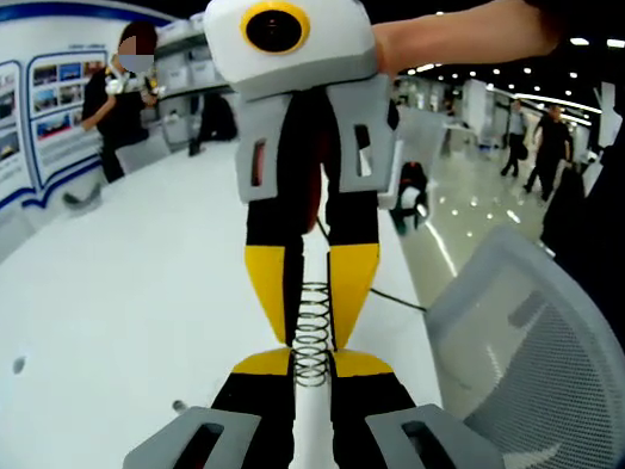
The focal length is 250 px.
I want to know how far pixel (x=147, y=295) is from the camera.

It's about 33.6 cm away.

Is distance camera to pixel (x=168, y=161) smaller than 300 cm? (Y/N)

Y

Give me the depth of pixel (x=429, y=98).

The depth is 477.4 cm.

What's the z-distance of pixel (x=500, y=202) from the camera?

Approximately 291.1 cm.

